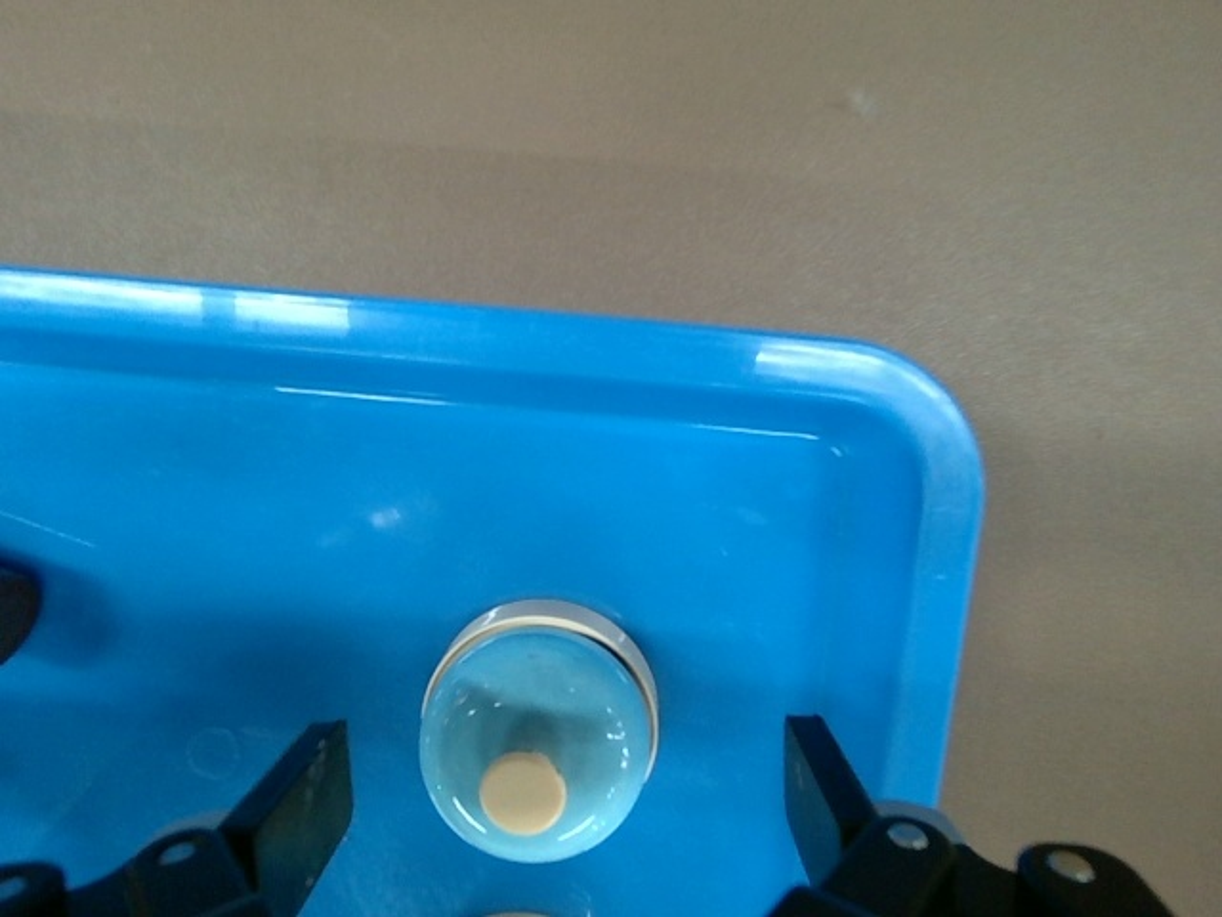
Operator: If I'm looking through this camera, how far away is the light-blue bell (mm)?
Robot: 172 mm
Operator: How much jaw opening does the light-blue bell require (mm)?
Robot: 59 mm
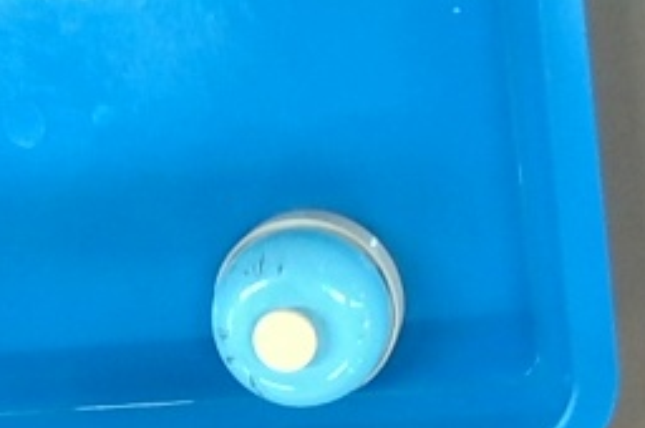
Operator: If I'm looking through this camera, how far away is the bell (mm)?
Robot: 301 mm
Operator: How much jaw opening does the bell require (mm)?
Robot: 61 mm
